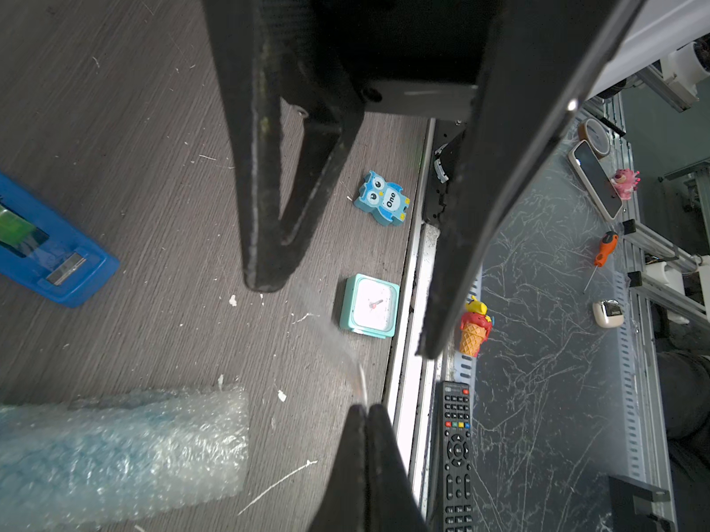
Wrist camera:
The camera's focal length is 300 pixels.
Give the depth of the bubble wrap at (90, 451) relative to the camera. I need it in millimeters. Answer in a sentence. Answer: Seen from the camera, the bubble wrap at (90, 451) lies at a depth of 203 millimeters.
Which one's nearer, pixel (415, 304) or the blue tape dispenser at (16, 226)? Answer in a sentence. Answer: Between pixel (415, 304) and the blue tape dispenser at (16, 226), the one that comes first in depth is the blue tape dispenser at (16, 226).
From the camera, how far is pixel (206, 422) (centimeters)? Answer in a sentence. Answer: The estimated depth of pixel (206, 422) from the camera is 23.8 centimeters.
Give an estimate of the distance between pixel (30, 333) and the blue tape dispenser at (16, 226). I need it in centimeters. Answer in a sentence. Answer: In the real scene, pixel (30, 333) and the blue tape dispenser at (16, 226) are separated by 9.0 centimeters, point to point.
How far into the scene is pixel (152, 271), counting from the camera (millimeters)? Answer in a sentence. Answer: From where the picture was taken, pixel (152, 271) is about 295 millimeters away.
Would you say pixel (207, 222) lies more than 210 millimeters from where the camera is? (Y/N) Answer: Y.
